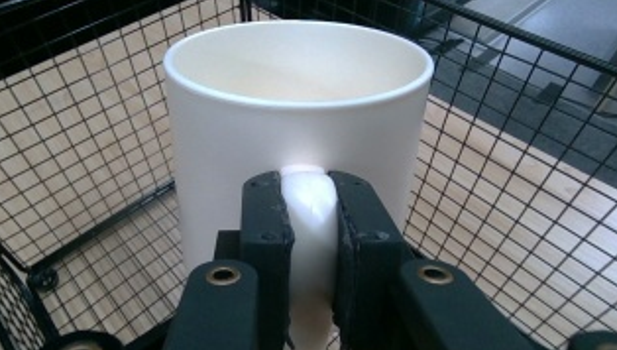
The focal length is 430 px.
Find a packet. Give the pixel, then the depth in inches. Not found.
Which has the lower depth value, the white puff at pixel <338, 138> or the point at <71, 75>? Not in this picture.
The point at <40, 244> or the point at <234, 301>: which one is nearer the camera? The point at <234, 301>.
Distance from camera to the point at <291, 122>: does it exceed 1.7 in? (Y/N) Y.
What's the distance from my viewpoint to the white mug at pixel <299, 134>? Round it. 4 in.
